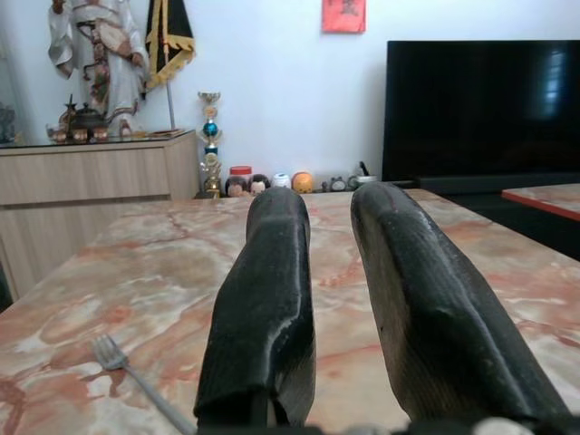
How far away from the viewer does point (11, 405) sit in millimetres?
324

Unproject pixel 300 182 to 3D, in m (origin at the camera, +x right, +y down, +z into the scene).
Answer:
(0.031, -0.149, 1.624)

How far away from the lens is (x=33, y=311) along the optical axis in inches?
18.86

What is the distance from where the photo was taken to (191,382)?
1.120ft

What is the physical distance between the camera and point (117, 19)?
1.254 metres

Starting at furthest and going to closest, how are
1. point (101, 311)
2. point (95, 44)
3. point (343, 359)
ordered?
point (95, 44), point (101, 311), point (343, 359)

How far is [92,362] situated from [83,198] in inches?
33.81

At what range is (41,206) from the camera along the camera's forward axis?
42.80 inches

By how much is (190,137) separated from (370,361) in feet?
4.217

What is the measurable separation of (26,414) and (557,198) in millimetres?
1129

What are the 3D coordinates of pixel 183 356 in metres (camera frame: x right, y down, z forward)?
(-0.115, 0.146, 0.379)

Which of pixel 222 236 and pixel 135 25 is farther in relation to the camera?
pixel 135 25

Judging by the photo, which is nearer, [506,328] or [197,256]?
[506,328]

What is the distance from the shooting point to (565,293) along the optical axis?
0.481 m

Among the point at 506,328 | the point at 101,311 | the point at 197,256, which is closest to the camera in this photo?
the point at 506,328

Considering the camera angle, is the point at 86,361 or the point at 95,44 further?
the point at 95,44

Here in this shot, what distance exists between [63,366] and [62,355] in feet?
0.074

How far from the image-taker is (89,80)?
1254 mm

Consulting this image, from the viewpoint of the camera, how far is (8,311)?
481 mm

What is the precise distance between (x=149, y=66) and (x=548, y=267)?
1418 mm

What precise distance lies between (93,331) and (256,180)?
122.3 cm

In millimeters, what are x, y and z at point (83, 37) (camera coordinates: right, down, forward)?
(-725, -618, 1245)

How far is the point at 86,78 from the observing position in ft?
4.116
